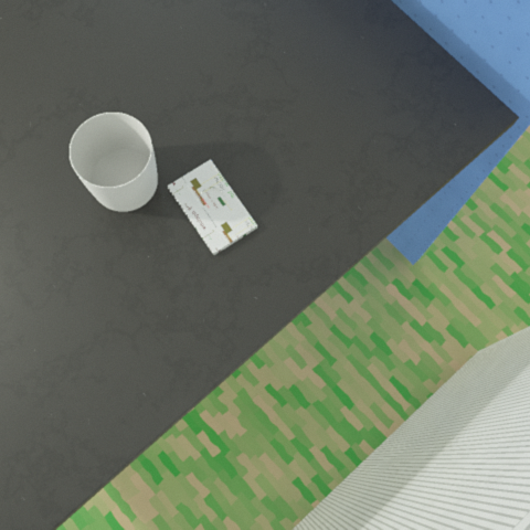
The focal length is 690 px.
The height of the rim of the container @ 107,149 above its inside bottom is 102 mm.
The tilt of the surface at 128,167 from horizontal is 0 deg.
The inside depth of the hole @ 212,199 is 3 mm.
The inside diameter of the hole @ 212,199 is 38 mm.
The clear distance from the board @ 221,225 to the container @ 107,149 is 17 mm.
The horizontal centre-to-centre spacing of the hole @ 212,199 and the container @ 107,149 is 138 mm.
